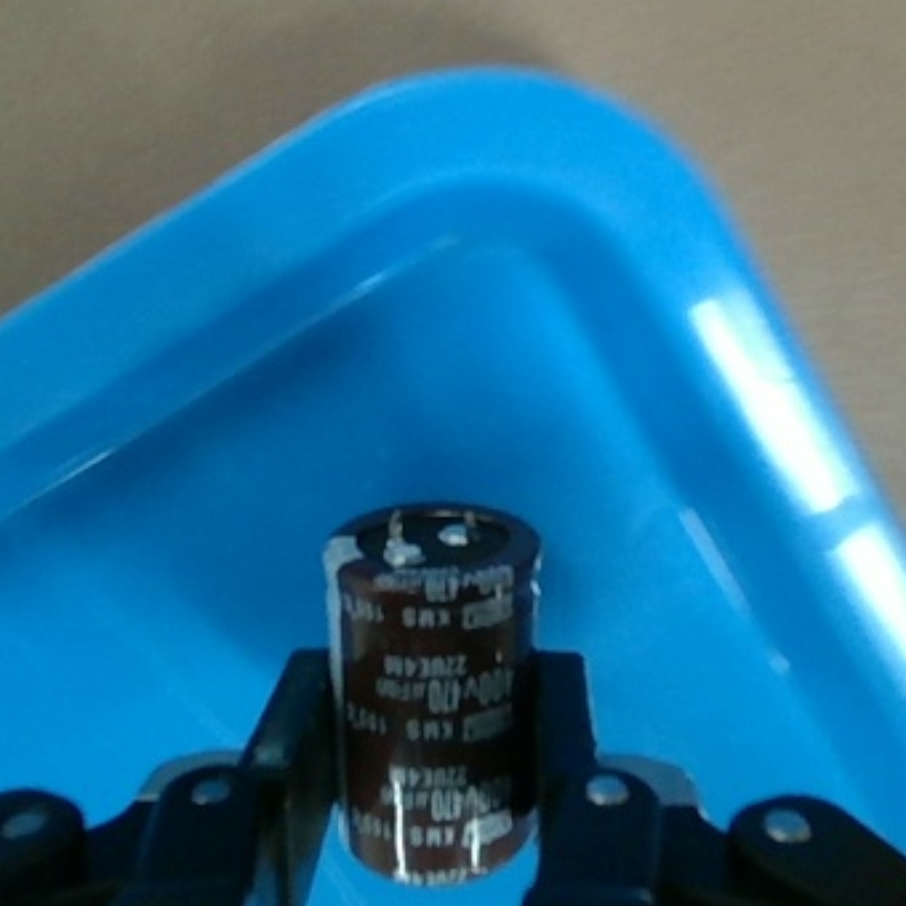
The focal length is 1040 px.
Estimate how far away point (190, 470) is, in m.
0.165
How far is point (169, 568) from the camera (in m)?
0.169
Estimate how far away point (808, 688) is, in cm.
17.4
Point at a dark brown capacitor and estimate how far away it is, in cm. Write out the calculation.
Position in the image: (427, 686)
Opposite edges: (433, 504), (433, 886)
Apparent size = 886 - 504 = 382 px
Real size: about 5.2 cm
Distance = focal length * real size / apparent size = 1040 * 5.2 / 382 = 14.2 cm
